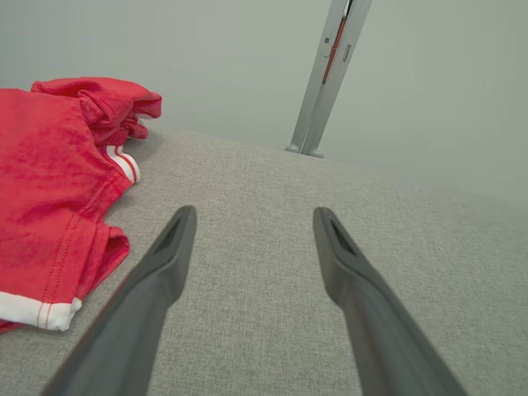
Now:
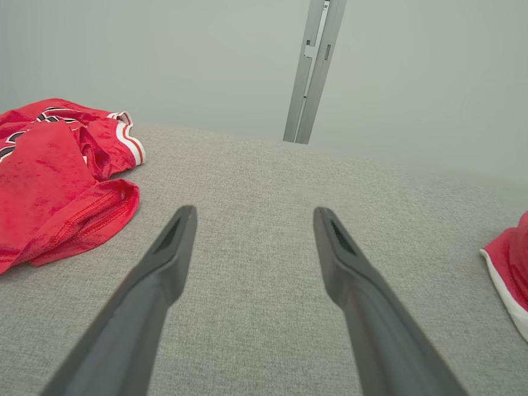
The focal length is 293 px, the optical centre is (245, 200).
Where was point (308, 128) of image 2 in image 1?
[317, 136]
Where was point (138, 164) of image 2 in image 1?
[132, 183]
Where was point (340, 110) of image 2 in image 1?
[354, 116]
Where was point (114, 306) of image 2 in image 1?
on the gripper
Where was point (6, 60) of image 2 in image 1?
out of view
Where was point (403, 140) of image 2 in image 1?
[416, 152]
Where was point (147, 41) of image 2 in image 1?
[151, 28]
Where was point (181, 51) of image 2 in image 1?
[187, 41]
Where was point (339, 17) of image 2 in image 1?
[362, 15]
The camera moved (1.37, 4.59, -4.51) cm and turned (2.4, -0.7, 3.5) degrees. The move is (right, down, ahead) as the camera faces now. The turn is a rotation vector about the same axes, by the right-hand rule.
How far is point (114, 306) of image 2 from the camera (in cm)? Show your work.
Match in image 1: it moves with the camera, so can't triangulate
Depth ≈ 6.7 cm
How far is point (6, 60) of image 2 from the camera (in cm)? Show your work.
Match in image 1: out of view, so can't triangulate
Depth ≈ 73.3 cm
